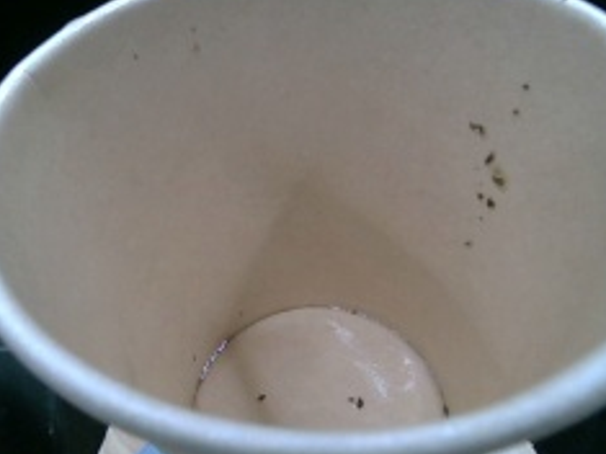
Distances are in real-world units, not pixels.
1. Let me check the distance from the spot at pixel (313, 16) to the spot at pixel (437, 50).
2.0 centimeters
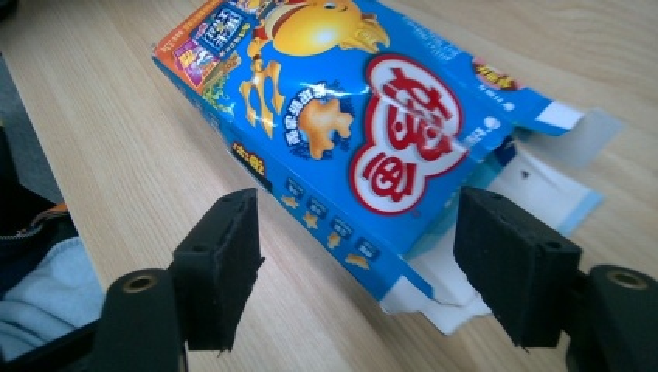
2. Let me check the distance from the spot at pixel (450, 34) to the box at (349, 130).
10.4 centimeters
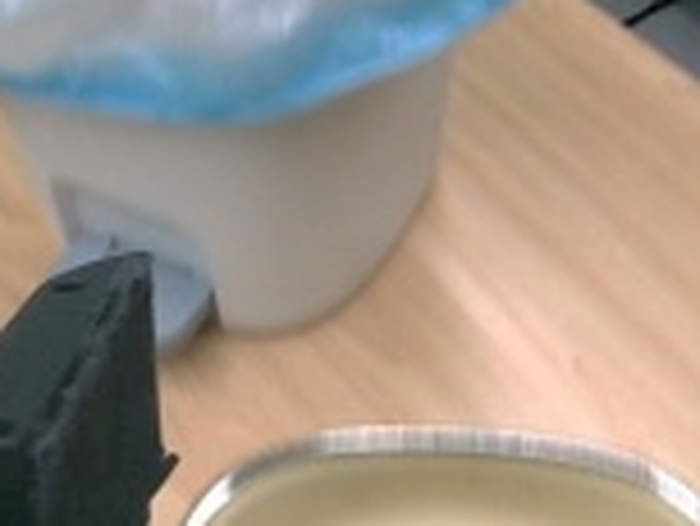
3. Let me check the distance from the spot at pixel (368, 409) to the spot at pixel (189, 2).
19.4 centimeters
